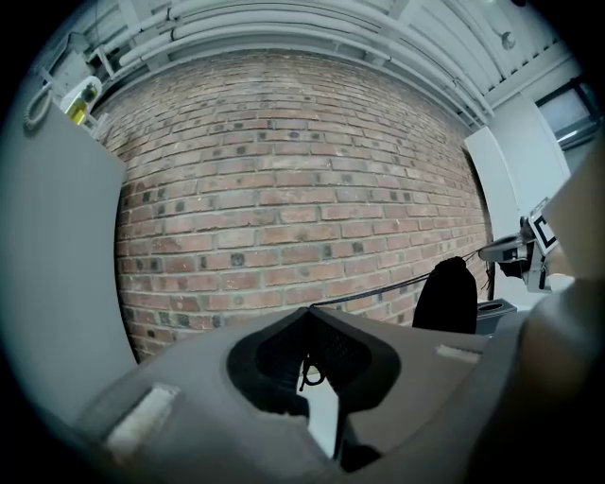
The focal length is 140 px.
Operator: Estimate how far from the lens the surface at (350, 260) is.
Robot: It's 42.7 cm away.
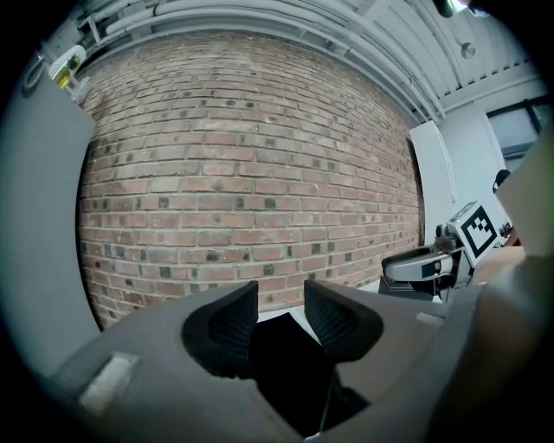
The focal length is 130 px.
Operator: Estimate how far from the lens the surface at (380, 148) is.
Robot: It's 65.6 cm away.
